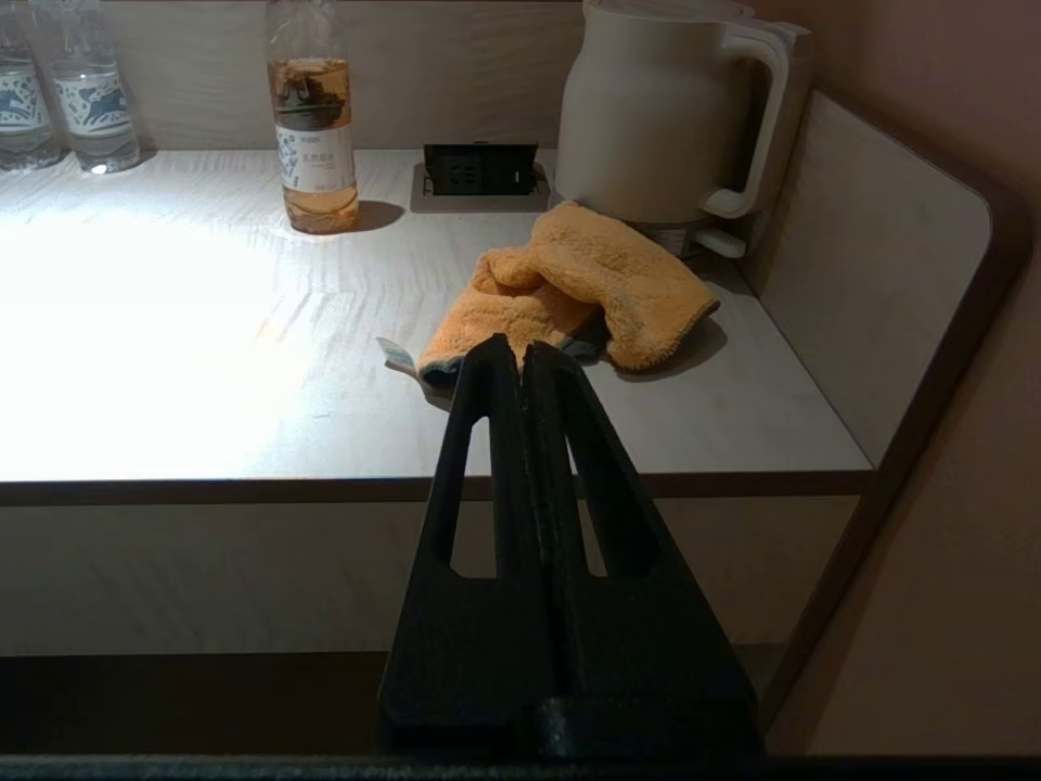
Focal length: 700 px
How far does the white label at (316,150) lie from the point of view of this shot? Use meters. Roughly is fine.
0.56 m
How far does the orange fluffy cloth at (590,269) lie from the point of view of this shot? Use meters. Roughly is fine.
0.44 m
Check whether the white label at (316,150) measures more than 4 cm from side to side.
yes
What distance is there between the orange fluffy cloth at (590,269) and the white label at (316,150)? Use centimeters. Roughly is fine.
26 cm
